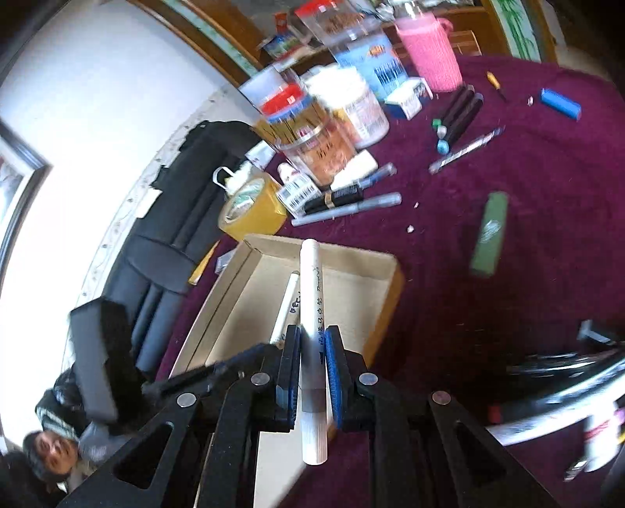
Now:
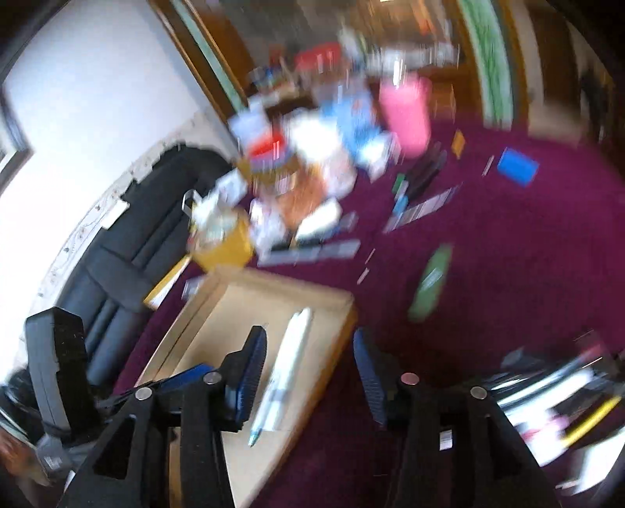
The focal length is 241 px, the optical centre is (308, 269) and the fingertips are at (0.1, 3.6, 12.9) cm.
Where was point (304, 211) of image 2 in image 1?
[335, 167]
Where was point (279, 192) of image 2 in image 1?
[304, 149]
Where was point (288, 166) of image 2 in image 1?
[309, 120]
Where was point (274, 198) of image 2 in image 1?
[300, 157]
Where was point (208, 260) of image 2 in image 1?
[238, 231]
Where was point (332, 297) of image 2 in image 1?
[373, 260]
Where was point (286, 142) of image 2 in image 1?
[303, 95]
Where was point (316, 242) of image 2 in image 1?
[353, 198]
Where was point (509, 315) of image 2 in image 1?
[580, 273]
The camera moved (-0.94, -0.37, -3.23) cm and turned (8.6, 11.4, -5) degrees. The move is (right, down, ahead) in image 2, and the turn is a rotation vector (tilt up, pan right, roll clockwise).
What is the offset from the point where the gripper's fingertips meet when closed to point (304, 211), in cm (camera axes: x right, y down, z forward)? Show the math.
Same point in image 1: (335, 167)
Lens distortion: too large to triangulate
Depth by eye ≈ 33.4 cm
Right of the camera ≈ -0.5 cm
Down from the camera ≈ -8.2 cm
From the fingertips = (right, down, depth) - fingertips = (-0.5, -8.2, 33.4) - (0.1, 3.6, 12.9) = (-0.6, -11.8, 20.5) cm
Is that point where the fingertips would close? no
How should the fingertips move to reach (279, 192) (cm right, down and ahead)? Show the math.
Same point in image 1: (304, 149)
Lens distortion: too large to triangulate
Depth by eye ≈ 30.6 cm
Right of the camera ≈ -3.9 cm
Down from the camera ≈ -10.2 cm
From the fingertips = (right, down, depth) - fingertips = (-3.9, -10.2, 30.6) - (0.1, 3.6, 12.9) = (-4.0, -13.8, 17.7) cm
Is that point where the fingertips would close? no
